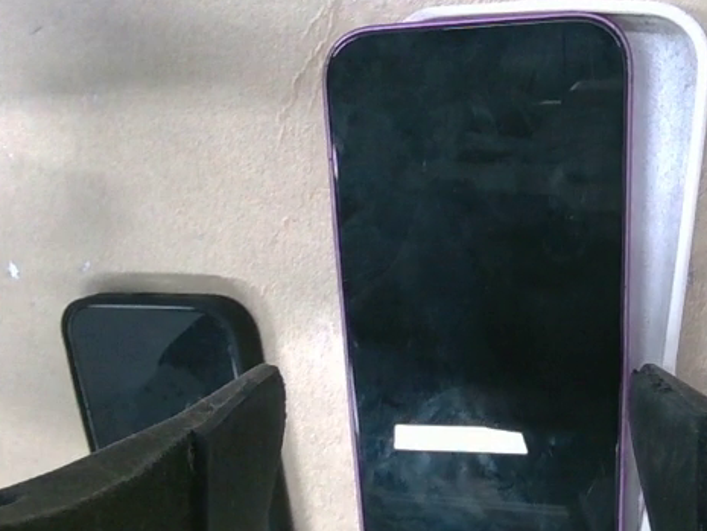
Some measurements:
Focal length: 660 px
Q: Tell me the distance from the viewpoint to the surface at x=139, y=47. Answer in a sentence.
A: The camera is separated from the surface at x=139, y=47 by 21.4 centimetres.
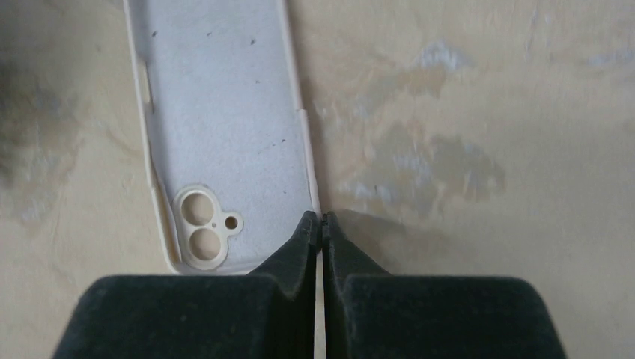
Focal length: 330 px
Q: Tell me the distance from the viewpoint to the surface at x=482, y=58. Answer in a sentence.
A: The camera is separated from the surface at x=482, y=58 by 14.4 centimetres.
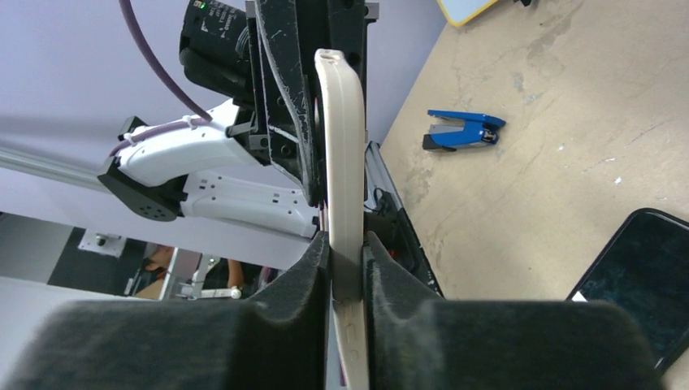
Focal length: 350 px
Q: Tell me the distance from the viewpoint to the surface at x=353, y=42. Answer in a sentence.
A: The camera is separated from the surface at x=353, y=42 by 19.5 centimetres.
